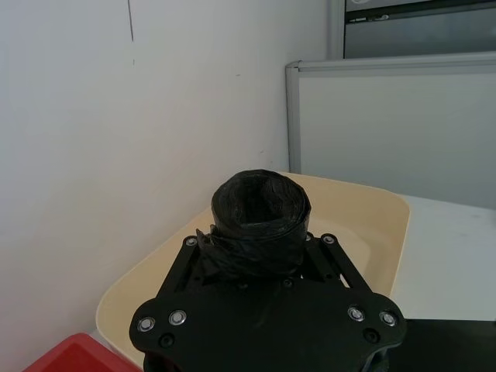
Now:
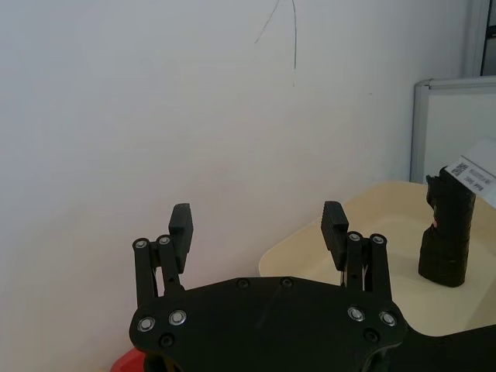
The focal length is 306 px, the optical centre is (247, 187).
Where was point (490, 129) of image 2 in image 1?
[354, 113]
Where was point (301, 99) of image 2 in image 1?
[148, 77]
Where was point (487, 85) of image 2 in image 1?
[349, 68]
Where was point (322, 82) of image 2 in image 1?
[174, 56]
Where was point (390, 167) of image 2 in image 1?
[268, 154]
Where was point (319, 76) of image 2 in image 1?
[170, 48]
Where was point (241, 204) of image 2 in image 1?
[75, 220]
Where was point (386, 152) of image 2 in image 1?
[262, 138]
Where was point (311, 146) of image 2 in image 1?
[170, 136]
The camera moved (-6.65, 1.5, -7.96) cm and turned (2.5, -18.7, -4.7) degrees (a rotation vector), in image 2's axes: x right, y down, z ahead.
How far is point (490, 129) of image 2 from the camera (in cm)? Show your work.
Same point in image 1: (354, 113)
Lens distortion: small
With the camera's turn undone = (354, 113) rotated by (-2.5, 18.7, 4.7) degrees = (491, 129)
Parallax in x = 491 - 490 = 1 px, too small to triangulate
Estimated depth: about 56.4 cm
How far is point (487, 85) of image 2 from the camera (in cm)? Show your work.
Same point in image 1: (349, 68)
Lens distortion: small
With the camera's turn undone = (349, 68) rotated by (-2.5, 18.7, 4.7) degrees = (487, 77)
Parallax in y = 77 - 85 = -8 px, too small to triangulate
Estimated depth: about 51.9 cm
